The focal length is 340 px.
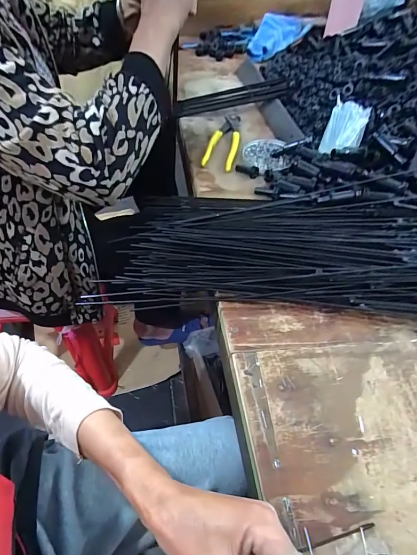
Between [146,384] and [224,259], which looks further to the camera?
[146,384]

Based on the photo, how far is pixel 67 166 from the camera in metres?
0.453

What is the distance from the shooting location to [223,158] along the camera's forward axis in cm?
66.4

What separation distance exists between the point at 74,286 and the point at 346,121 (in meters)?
0.577

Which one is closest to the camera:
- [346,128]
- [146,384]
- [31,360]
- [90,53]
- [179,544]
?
[179,544]

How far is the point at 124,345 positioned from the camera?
3.859 ft

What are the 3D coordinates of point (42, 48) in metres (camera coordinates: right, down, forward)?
(-0.308, -0.384, 0.695)

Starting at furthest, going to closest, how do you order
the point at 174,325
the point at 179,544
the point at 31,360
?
the point at 174,325
the point at 31,360
the point at 179,544

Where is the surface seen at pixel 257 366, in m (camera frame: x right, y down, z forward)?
(0.053, 0.112, 0.398)

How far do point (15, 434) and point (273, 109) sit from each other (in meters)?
0.745

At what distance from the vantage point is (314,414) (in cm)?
36.6

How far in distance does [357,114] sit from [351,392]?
0.528 meters

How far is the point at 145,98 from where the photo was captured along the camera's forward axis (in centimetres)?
50.0

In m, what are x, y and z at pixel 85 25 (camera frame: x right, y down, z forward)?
(-0.246, -0.446, 0.757)

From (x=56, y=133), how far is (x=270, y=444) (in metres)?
0.432

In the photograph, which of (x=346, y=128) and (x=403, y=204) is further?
(x=346, y=128)

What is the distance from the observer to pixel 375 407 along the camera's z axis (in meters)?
0.381

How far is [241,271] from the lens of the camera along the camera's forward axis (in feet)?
1.554

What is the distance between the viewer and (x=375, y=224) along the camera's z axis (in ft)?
1.828

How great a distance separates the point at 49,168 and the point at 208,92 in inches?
19.36

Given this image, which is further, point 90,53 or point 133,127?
point 90,53

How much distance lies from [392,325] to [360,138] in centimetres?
37.4

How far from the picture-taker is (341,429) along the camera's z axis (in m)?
0.357
